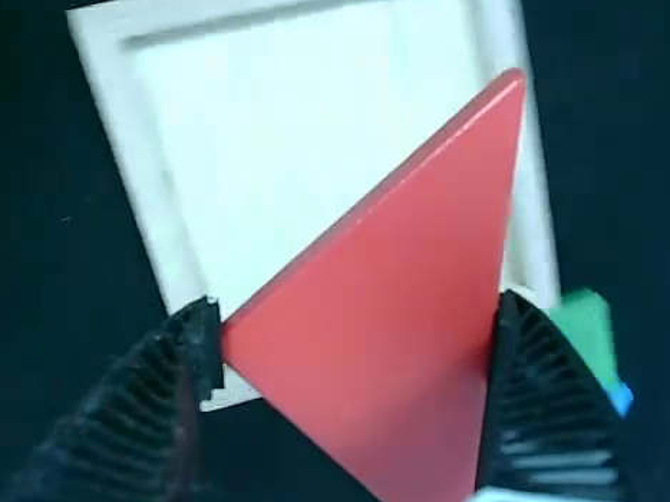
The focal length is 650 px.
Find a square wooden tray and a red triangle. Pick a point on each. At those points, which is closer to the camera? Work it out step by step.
Square wooden tray: pixel (137, 139), depth: about 18.5 cm
Red triangle: pixel (392, 385), depth: about 13.0 cm
Depths: 13.0 < 18.5
Closer: red triangle
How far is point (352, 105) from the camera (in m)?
0.20
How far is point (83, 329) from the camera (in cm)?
19.5
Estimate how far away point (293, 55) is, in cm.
18.9
